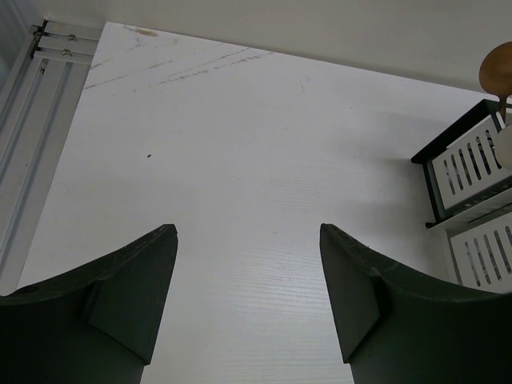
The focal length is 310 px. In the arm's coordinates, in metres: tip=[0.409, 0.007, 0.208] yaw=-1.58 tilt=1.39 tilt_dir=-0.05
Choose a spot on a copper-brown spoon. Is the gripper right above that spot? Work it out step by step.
Copper-brown spoon: at (494, 75)
Where the gripper would land: (213, 301)
Gap right in the picture ≈ 0.263 m
Gap up in the picture ≈ 0.202 m
Picture right, in the arm's axes = (cos(yaw), sin(yaw)) = (cos(-1.58), sin(-1.58)) = (-0.009, -1.000)
Picture up, in the arm's axes = (-sin(yaw), cos(yaw)) = (1.000, -0.009)
Move = gap right · picture right + gap up · picture up = 0.263 · (-0.009, -1.000) + 0.202 · (1.000, -0.009) = (0.200, -0.265) m
New position = tip + move = (0.409, 0.007) + (0.200, -0.265) = (0.609, -0.258) m
Length of the move = √(0.200² + (-0.265)²) = 0.332 m
Lined up (within 0.02 m)? 0.332 ≥ 0.02, so no
